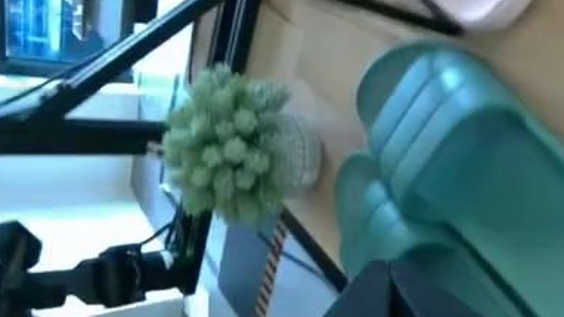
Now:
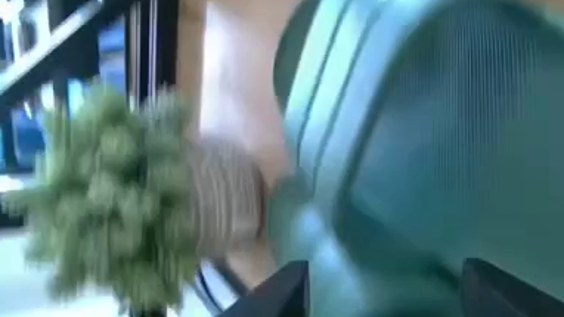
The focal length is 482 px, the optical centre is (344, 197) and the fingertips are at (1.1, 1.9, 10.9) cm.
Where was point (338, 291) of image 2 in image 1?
[395, 230]
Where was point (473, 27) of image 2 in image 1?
[490, 120]
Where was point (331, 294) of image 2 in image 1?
[390, 231]
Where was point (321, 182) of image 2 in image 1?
[396, 173]
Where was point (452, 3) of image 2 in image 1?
[486, 109]
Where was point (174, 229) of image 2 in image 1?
[276, 178]
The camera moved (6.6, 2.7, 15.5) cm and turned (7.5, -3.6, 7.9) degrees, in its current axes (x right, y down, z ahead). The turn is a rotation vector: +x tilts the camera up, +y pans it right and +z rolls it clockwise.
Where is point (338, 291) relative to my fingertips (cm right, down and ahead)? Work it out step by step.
In image 1: (395, 230)
Lens distortion: small
With the camera's turn undone = (395, 230) rotated by (-7.5, 3.6, -7.9) degrees = (436, 285)
Shift in x = 436 - 338 = 98 px
Pixels from centre = 436 - 344 = 92 px
Depth = (focal length * move right - pixels from centre * move ahead) / shift = (482 * 6.6 - 92 * 15.5) / 98 = (3181.2 - 1426) / 98 = 1755.2 / 98 = 17.9 cm
Right of the camera = (x - centre x) * depth / focal length = (338 - 344) * 17.9 / 482 = -0.2 cm
Down from the camera = (y - centre y) * depth / focal length = (291 - 197) * 17.9 / 482 = 3.5 cm
From the fingertips = (right, down, depth) - fingertips = (-0.2, 3.5, 17.9) - (1.1, 1.9, 10.9) = (-1.3, 1.6, 7.0) cm
Between the fingers? no
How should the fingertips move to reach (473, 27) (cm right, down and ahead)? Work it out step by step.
In image 1: (490, 120)
Lens distortion: small
With the camera's turn undone = (490, 120) rotated by (-7.5, 3.6, -7.9) degrees = (513, 161)
Shift in y = 161 - 27 = 134 px
Pixels from centre = 161 - 197 = -36 px
Depth = (focal length * move down - pixels from centre * move ahead) / shift = (482 * 2.7 - (-36) * 15.5) / 134 = (1301.4 - (-558)) / 134 = 1859.4 / 134 = 13.9 cm
Right of the camera = (x - centre x) * depth / focal length = (473 - 344) * 13.9 / 482 = 3.7 cm
Down from the camera = (y - centre y) * depth / focal length = (27 - 197) * 13.9 / 482 = -4.9 cm
From the fingertips = (right, down, depth) - fingertips = (3.7, -4.9, 13.9) - (1.1, 1.9, 10.9) = (2.6, -6.8, 3.0) cm
Between the fingers? no
